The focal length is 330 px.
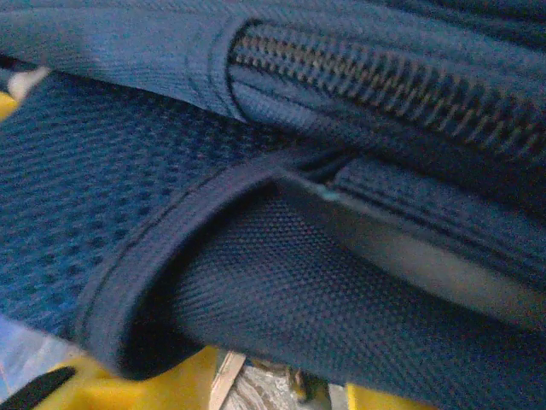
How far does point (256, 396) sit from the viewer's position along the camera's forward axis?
0.146 m

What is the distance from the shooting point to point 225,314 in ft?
0.214

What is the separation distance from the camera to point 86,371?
0.062 meters

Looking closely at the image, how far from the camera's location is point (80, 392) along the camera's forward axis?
0.056 metres

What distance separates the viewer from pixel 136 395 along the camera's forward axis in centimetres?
5.9

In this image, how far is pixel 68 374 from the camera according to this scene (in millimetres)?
61

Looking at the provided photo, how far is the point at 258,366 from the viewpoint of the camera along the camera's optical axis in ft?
0.498

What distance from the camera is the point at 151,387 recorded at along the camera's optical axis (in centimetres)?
5.9

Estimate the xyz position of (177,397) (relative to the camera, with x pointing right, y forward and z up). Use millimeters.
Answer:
(-16, 55, -32)

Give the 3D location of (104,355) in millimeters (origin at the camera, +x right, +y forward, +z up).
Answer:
(-28, 55, -25)

